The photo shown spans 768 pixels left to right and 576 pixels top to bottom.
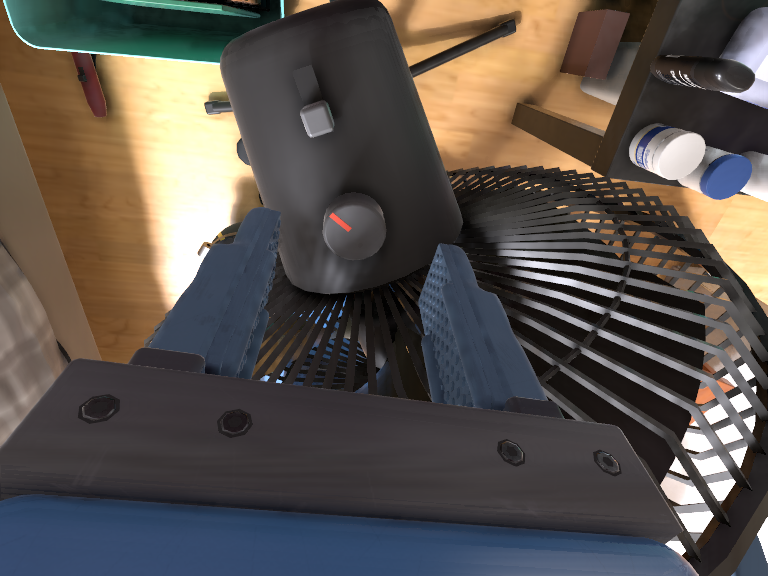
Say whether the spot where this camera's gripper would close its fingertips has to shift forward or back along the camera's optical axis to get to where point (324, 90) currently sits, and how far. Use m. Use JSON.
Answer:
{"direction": "forward", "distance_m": 0.030}

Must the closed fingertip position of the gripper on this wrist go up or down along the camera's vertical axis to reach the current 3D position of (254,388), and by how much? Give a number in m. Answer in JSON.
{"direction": "down", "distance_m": 0.026}

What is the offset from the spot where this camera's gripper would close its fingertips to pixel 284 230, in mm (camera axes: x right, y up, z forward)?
(-45, 21, 73)

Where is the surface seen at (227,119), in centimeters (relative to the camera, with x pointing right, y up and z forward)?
(-37.3, 40.1, 96.5)

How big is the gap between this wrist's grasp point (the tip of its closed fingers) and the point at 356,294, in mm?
78

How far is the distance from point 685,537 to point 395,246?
16.4cm

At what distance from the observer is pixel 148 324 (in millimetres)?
1254

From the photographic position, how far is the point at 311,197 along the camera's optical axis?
0.671 feet

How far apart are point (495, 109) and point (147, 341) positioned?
0.957 meters

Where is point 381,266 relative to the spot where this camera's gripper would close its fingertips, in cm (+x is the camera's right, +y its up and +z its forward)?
(1.0, 0.1, 6.6)

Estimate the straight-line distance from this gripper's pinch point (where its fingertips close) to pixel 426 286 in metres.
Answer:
0.029

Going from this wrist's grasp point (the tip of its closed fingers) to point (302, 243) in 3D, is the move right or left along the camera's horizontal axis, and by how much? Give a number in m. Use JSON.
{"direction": "left", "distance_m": 0.034}

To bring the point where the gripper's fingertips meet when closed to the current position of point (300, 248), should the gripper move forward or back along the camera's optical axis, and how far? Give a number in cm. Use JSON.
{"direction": "forward", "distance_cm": 7.2}

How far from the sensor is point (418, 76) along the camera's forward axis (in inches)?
37.31

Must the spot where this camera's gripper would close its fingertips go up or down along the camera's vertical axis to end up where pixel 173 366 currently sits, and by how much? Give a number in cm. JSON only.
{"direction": "down", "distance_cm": 2.5}

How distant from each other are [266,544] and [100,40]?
0.929 m

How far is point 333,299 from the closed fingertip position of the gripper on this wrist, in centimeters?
8.5

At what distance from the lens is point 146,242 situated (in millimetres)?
1112

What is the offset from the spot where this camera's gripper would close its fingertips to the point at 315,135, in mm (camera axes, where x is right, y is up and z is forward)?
(-19, 55, 23)

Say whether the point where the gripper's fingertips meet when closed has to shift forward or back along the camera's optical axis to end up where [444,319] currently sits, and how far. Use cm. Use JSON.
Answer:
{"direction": "back", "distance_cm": 2.5}
